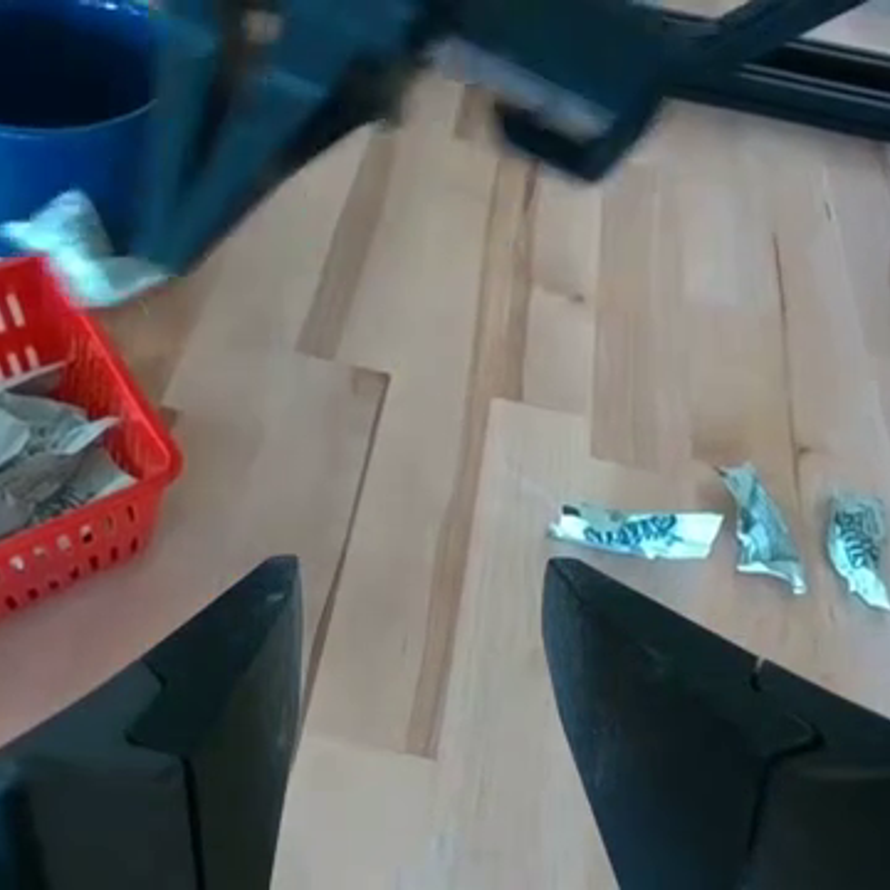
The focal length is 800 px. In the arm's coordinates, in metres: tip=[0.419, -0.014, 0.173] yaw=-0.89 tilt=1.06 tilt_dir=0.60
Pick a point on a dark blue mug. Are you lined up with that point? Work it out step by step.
Dark blue mug: pixel (30, 70)
Going straight down, the gripper lands at: (316, 874)
Error right in the image ~ -0.141 m
Error up in the image ~ 0.298 m
Image right, in the arm's axes = (cos(yaw), sin(yaw)) = (cos(-0.89), sin(-0.89)) = (0.629, -0.777)
Image up, in the arm's axes = (-sin(yaw), cos(yaw)) = (0.777, 0.629)
Move = error right * image right + error up * image up = -0.141 * (0.629, -0.777) + 0.298 * (0.777, 0.629) = (0.143, 0.297) m
Target = tip + move = (0.419, -0.014) + (0.143, 0.297) = (0.562, 0.283) m
Distance to move = sqrt(0.143**2 + 0.297**2) = 0.330 m
Lined up (within 0.02 m)? 0.330 >= 0.02, so no
